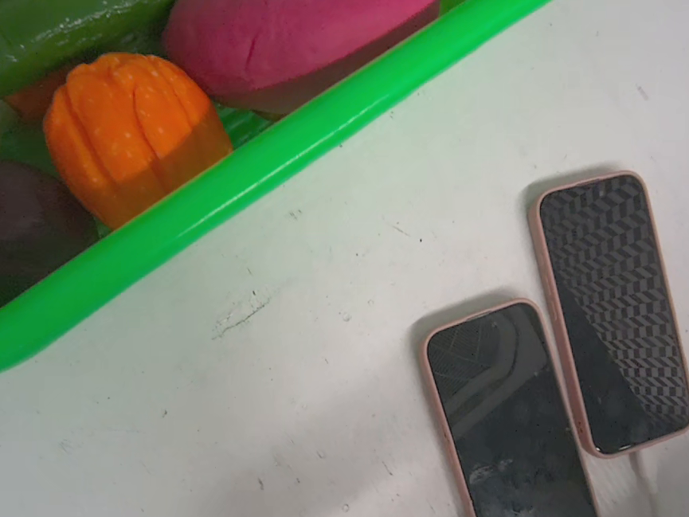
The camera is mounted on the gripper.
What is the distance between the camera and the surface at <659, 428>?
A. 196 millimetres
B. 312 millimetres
B
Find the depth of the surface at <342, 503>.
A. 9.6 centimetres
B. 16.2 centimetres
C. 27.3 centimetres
C
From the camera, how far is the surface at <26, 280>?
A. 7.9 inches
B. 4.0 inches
A
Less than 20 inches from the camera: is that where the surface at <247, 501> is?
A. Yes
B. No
A
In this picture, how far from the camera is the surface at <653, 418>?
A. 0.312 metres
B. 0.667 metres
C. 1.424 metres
A
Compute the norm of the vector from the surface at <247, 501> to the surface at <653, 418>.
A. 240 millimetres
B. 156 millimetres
A
